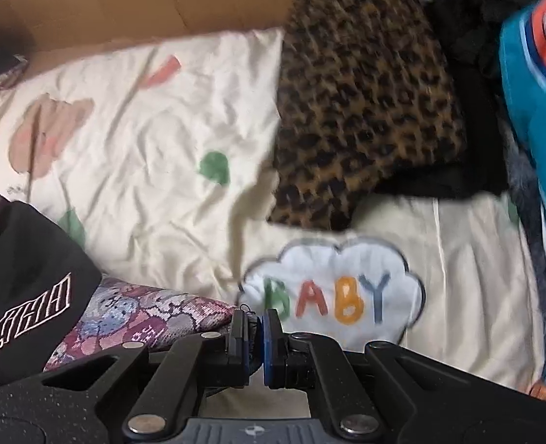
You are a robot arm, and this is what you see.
Looking through the camera, the surface at (66, 70) is about 626 millimeters away.
The camera is separated from the surface at (484, 63) by 381 millimeters.
The depth of the surface at (223, 94) is 493 millimeters.
As the crow flies, the surface at (180, 381) to the surface at (411, 179) is 338 millimeters.
Taking depth into account, the surface at (223, 94) and the surface at (66, 70) are 407 millimeters apart.
The scene depth at the surface at (450, 294) is 316 millimeters.
The surface at (411, 179) has a depth from the camera of 356 millimeters.
